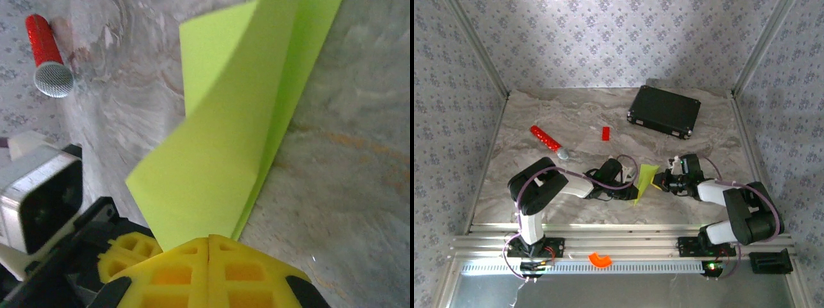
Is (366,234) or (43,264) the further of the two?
(43,264)

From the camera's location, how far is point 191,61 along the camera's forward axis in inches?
4.72

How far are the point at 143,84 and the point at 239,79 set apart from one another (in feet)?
0.35

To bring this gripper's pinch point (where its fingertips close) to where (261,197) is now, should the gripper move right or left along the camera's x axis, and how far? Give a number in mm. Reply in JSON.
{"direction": "right", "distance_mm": 22}

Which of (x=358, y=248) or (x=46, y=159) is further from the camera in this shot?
(x=46, y=159)

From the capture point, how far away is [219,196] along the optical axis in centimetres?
10.7

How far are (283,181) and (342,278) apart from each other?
0.04 metres

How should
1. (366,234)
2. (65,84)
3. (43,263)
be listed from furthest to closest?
(65,84) > (43,263) > (366,234)

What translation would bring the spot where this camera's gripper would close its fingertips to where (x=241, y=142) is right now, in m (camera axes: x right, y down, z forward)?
(0.012, -0.040, 0.002)

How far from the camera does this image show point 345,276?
80 millimetres

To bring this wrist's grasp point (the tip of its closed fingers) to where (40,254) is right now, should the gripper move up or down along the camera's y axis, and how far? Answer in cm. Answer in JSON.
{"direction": "down", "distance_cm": 2.8}

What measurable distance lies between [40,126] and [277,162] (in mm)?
732

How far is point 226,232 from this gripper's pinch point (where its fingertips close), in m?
0.02

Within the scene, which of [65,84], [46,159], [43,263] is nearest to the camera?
[46,159]

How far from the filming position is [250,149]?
0.10m

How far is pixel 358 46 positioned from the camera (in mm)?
65

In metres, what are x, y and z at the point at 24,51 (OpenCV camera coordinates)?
(-0.461, -0.261, 0.630)

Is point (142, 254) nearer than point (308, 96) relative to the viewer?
No

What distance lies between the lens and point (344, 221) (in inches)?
3.02

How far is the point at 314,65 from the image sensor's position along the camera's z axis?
7.5 centimetres

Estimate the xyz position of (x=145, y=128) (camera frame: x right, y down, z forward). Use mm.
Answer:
(-46, -19, 190)

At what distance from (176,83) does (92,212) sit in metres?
0.12

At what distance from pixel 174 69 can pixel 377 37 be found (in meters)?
0.10

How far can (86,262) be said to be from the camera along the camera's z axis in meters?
0.15

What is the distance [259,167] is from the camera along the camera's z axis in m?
0.10

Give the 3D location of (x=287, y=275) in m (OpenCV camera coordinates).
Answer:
(0.021, 0.031, 0.064)

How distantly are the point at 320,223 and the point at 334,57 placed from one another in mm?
52
